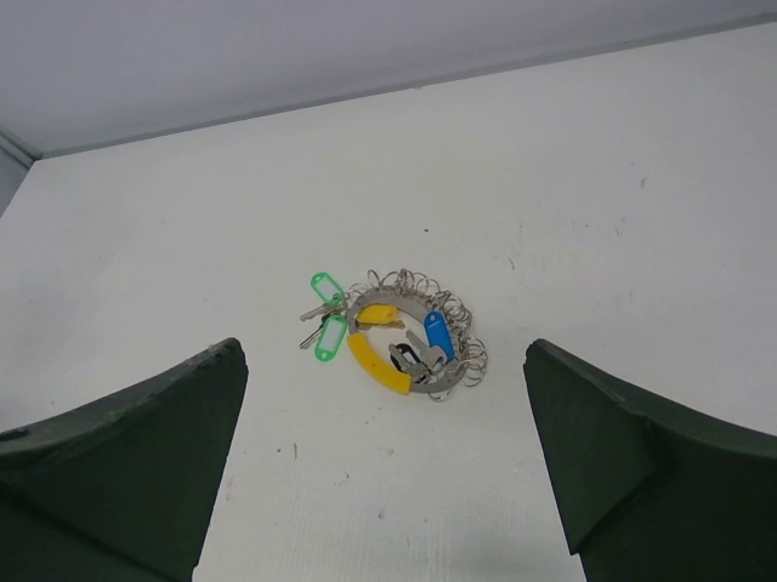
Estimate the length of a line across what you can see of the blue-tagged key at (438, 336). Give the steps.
Actual size ≈ 3.8 cm
Edges: (431, 311), (442, 350)
Size in the image = √((442 − 431)² + (350 − 311)²) = 41 px
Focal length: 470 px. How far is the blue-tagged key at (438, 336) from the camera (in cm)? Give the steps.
Distance = focal length × actual size / size in the image = 470 × 3.8 / 41 = 43.6 cm
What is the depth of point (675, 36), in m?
0.541
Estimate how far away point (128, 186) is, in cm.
70.1
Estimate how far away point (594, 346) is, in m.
0.393
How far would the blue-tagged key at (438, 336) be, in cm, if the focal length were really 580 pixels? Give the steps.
Distance = focal length × actual size / size in the image = 580 × 3.8 / 41 = 53.8 cm
